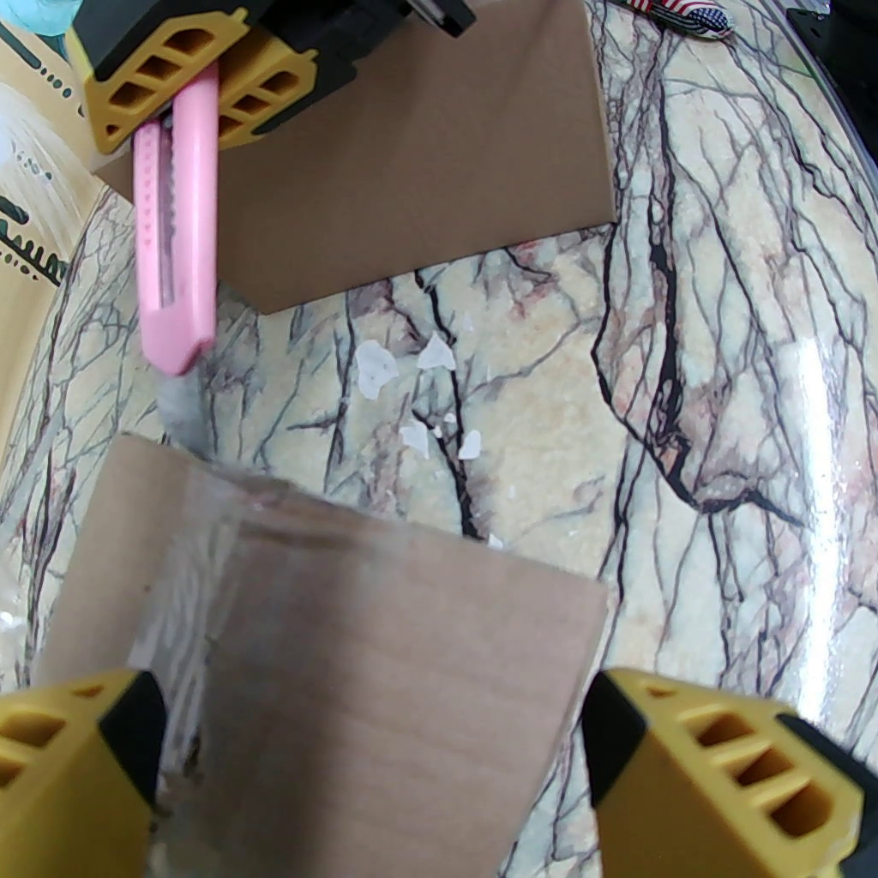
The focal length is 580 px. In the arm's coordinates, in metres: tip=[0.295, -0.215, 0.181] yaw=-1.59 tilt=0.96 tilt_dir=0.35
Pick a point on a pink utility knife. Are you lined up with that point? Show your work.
Pink utility knife: pixel (177, 249)
Going straight down, the gripper lands at: (523, 653)
Offset right in the picture: about -0.038 m
Offset up in the picture: about 0.096 m
Picture right, in the arm's axes = (cos(yaw), sin(yaw)) = (cos(-1.59), sin(-1.59)) = (-0.019, -1.000)
Picture up, in the arm's axes = (-sin(yaw), cos(yaw)) = (1.000, -0.019)
Move = offset right * picture right + offset up * picture up = -0.038 * (-0.019, -1.000) + 0.096 * (1.000, -0.019) = (0.097, 0.036) m
Goal = tip + move = (0.295, -0.215) + (0.097, 0.036) = (0.392, -0.179) m
Length of the move = sqrt(0.097^2 + 0.036^2) = 0.103 m
Lined up (within 0.02 m)? 0.103 >= 0.02, so no
